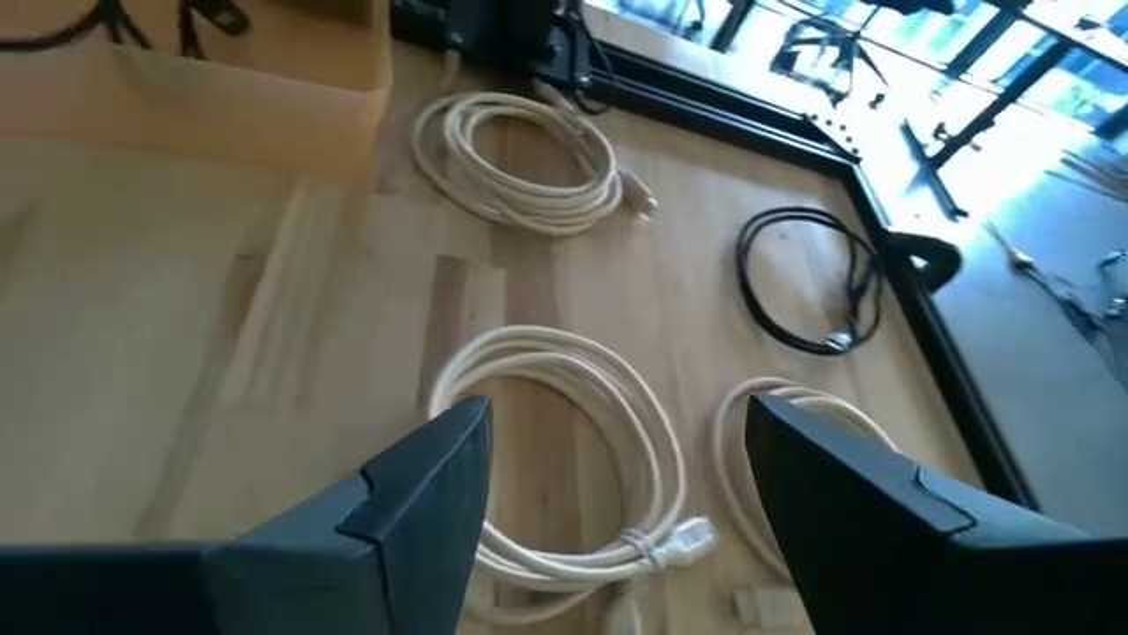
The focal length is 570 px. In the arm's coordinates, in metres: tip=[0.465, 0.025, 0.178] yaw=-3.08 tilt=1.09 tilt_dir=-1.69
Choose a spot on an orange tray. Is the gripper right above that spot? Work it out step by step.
Orange tray: pixel (231, 80)
Spot straight below the gripper: (460, 626)
Error right in the image ≈ -0.164 m
Error up in the image ≈ 0.228 m
Image right, in the arm's axes = (cos(yaw), sin(yaw)) = (cos(-3.08), sin(-3.08)) = (-0.998, -0.062)
Image up, in the arm's axes = (-sin(yaw), cos(yaw)) = (0.062, -0.998)
Move = error right * image right + error up * image up = -0.164 * (-0.998, -0.062) + 0.228 * (0.062, -0.998) = (0.178, -0.217) m
Goal = tip + move = (0.465, 0.025) + (0.178, -0.217) = (0.643, -0.192) m
Length of the move = sqrt(0.178^2 + (-0.217)^2) = 0.281 m
Lined up (within 0.02 m)? 0.281 >= 0.02, so no
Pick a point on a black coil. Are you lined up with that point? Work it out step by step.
Black coil: pixel (815, 281)
Spot straight below the gripper: (460, 626)
Error right in the image ≈ 0.265 m
Error up in the image ≈ 0.280 m
Image right, in the arm's axes = (cos(yaw), sin(yaw)) = (cos(-3.08), sin(-3.08)) = (-0.998, -0.062)
Image up, in the arm's axes = (-sin(yaw), cos(yaw)) = (0.062, -0.998)
Move = error right * image right + error up * image up = 0.265 * (-0.998, -0.062) + 0.280 * (0.062, -0.998) = (-0.247, -0.296) m
Goal = tip + move = (0.465, 0.025) + (-0.247, -0.296) = (0.218, -0.271) m
Length of the move = sqrt((-0.247)^2 + (-0.296)^2) = 0.386 m
Lined up (within 0.02 m)? 0.386 >= 0.02, so no
